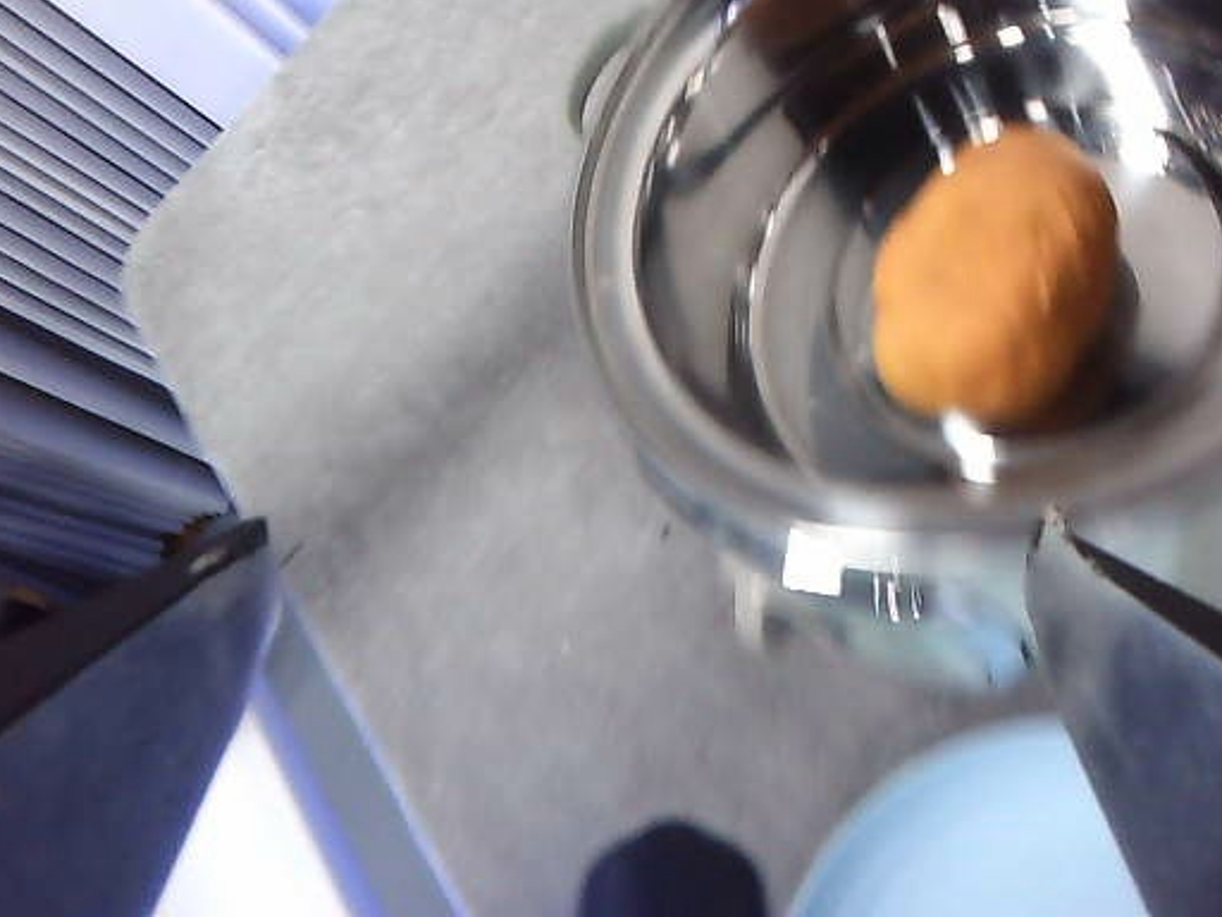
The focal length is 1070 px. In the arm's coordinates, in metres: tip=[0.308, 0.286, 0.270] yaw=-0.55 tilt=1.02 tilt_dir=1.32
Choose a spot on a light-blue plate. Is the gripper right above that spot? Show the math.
Light-blue plate: pixel (984, 827)
Going straight down, the gripper lands at: (1016, 844)
Offset right in the picture ≈ -0.008 m
Offset up in the picture ≈ 0.005 m
Picture right, in the arm's axes = (cos(yaw), sin(yaw)) = (cos(-0.55), sin(-0.55)) = (0.853, -0.523)
Picture up, in the arm's axes = (-sin(yaw), cos(yaw)) = (0.523, 0.853)
Move = offset right · picture right + offset up · picture up = -0.008 · (0.853, -0.523) + 0.005 · (0.523, 0.853) = (-0.004, 0.008) m
Goal = tip + move = (0.308, 0.286) + (-0.004, 0.008) = (0.304, 0.294) m
Distance to move = √((-0.004)² + 0.008²) = 0.009 m
Lined up (within 0.02 m)? 0.009 < 0.02, so yes
